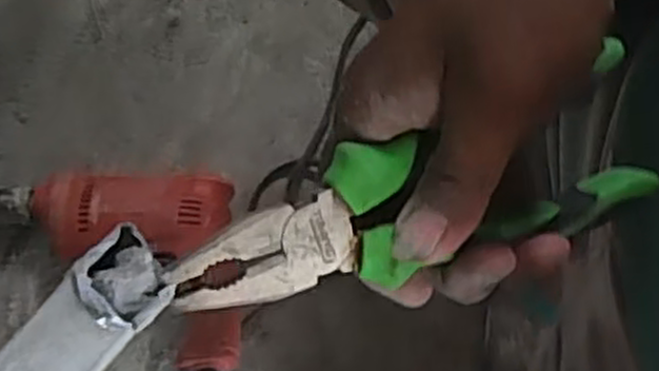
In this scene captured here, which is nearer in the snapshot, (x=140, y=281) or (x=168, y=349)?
(x=140, y=281)

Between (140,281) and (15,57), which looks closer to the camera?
(140,281)

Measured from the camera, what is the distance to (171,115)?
77.7 cm

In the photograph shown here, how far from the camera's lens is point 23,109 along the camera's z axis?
79.5cm

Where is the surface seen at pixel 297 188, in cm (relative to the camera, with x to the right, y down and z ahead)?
(-2.9, 0.2, 75.9)

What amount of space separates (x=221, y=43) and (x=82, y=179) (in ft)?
0.623

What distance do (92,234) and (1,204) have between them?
93 mm

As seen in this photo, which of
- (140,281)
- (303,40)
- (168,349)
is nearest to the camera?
(140,281)

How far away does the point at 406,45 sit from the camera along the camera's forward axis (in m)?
0.262

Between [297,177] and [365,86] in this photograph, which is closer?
[365,86]

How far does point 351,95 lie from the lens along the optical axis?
275 millimetres

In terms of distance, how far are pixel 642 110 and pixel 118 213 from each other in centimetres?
47.1

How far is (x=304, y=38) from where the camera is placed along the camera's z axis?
801 mm

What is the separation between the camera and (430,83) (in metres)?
0.259

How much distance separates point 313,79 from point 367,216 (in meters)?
0.524

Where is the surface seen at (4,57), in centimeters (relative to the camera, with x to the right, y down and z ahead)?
(-31.0, -12.3, 81.1)

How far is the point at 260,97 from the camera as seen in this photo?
77.9 centimetres

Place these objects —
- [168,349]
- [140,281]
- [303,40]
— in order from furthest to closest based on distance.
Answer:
[303,40], [168,349], [140,281]

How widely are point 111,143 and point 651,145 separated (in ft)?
1.811

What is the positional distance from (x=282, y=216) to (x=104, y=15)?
2.041 ft

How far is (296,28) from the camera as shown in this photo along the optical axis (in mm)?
803

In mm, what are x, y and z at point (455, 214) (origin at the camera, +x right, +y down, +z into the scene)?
(41, 9, 266)

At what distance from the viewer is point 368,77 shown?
269 millimetres
